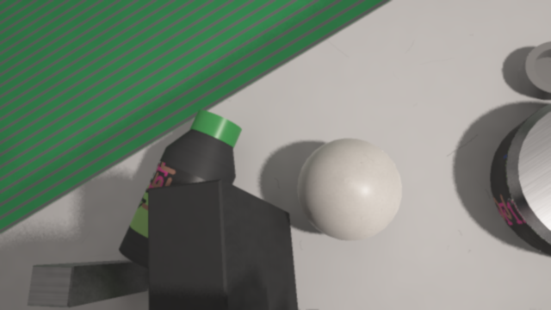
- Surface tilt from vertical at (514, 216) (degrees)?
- 0 deg.
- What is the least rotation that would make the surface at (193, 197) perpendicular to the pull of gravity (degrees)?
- 0 deg.
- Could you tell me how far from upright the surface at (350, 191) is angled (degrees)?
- 80 deg.
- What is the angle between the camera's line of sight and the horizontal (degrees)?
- 73 deg.
